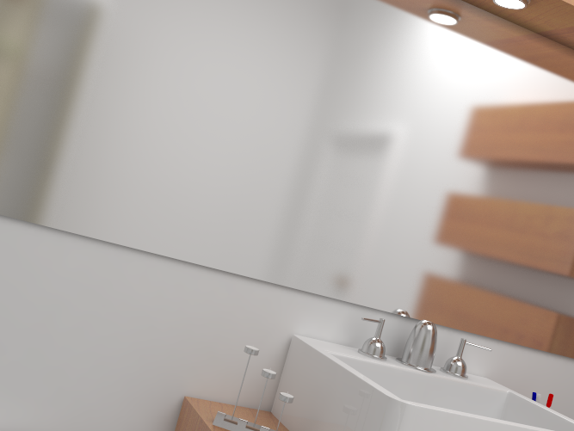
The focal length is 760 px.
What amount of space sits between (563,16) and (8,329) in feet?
5.29

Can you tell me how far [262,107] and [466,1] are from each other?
26.2 inches

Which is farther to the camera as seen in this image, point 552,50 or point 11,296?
point 552,50

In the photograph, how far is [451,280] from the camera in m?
2.20

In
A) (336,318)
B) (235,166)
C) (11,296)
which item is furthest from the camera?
(336,318)

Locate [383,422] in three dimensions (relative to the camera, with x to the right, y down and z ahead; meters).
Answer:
(0.19, 0.42, 1.56)

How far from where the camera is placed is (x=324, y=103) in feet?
6.55

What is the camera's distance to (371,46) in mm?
2031

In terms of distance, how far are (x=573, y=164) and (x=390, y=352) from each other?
800mm

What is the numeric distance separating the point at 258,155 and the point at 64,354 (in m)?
0.68

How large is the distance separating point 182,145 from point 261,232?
0.31 meters

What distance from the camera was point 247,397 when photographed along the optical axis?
2007 mm

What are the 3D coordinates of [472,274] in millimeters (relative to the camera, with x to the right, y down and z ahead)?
(536, 171, 2227)

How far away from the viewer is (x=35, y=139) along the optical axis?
173cm

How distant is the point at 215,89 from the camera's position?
1882mm

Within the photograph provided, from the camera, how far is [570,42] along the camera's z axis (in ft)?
7.29

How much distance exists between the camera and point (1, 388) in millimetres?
1769

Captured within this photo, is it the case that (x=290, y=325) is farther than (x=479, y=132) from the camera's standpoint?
No

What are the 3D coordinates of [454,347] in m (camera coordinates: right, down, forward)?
(0.49, 0.38, 2.24)

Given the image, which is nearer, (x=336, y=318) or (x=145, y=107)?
(x=145, y=107)

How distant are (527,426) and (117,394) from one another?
96cm

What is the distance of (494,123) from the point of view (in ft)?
7.22

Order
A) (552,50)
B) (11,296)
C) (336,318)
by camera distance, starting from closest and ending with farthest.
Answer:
(11,296) → (336,318) → (552,50)
